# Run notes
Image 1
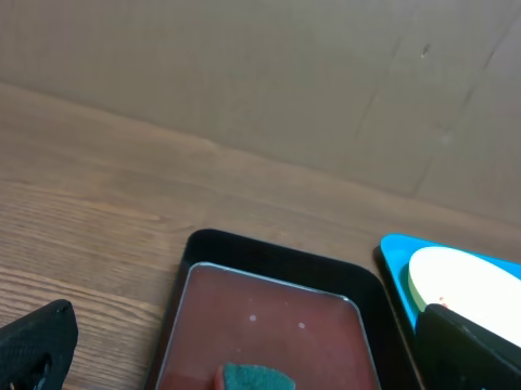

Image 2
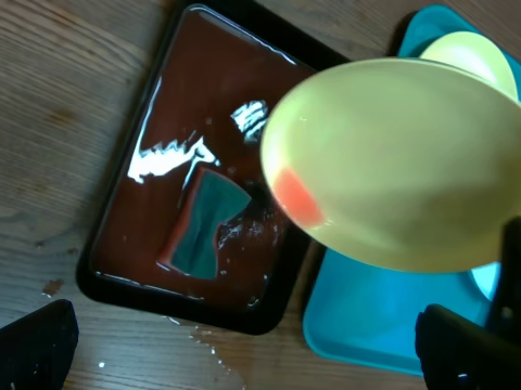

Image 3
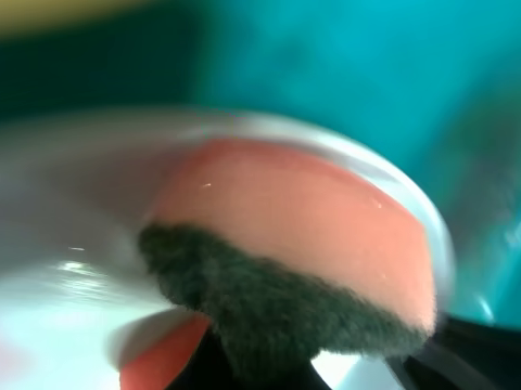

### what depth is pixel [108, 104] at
about 2.9 in

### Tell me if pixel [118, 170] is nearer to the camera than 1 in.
no

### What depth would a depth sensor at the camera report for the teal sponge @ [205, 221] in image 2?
about 12.9 in

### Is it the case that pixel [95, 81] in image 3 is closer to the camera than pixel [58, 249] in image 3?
yes

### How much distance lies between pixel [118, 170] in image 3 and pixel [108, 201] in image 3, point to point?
about 0.4 in

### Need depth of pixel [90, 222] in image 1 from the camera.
about 13.8 in

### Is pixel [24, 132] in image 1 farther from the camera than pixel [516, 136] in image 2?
yes

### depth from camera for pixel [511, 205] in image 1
about 25.6 in

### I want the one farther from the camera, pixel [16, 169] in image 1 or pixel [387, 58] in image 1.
pixel [387, 58] in image 1

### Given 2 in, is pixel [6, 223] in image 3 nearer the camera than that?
no

